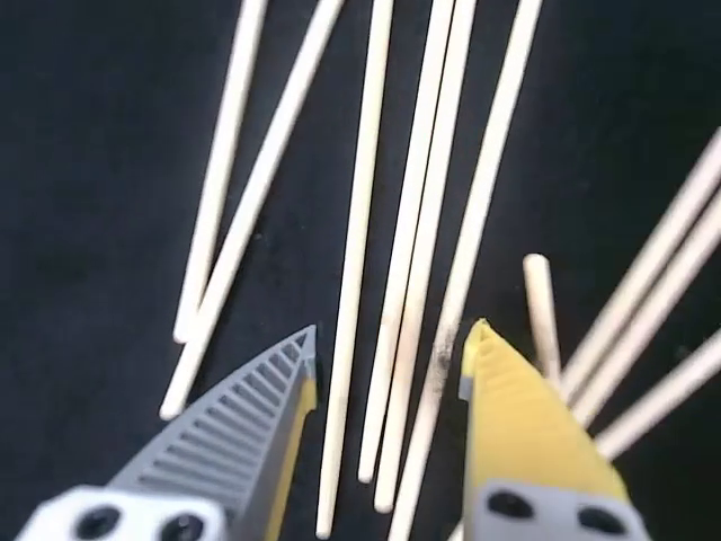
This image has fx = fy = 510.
Operator: Does point (568, 159) sit beyond the 10 inches mark from the camera? Write 1 for yes and 0 for no.
Robot: 0
Operator: Does point (659, 378) sit beyond the 2.7 inches mark from the camera? Write 1 for yes and 0 for no.
Robot: 1
Operator: Does point (468, 144) sit beyond the 4 inches mark from the camera? Write 1 for yes and 0 for no.
Robot: 1
Operator: Does point (694, 168) sit beyond the 2 inches mark from the camera? Write 1 for yes and 0 for no.
Robot: 1
Operator: Does point (162, 496) sit beyond the 2 inches mark from the camera? Write 1 for yes and 0 for no.
Robot: 1
Operator: Does point (347, 513) sit beyond the 2.9 inches mark from the camera? Write 1 for yes and 0 for no.
Robot: 1
Operator: Work out how far point (714, 469) is from the camera's viewpoint. (Unit: inches) Leave out the unit.
Robot: 5.8
Operator: If you stretched a string from point (468, 144) straight to point (347, 513), how long would it be, in inches? Leave out the unit.
Robot: 4.5
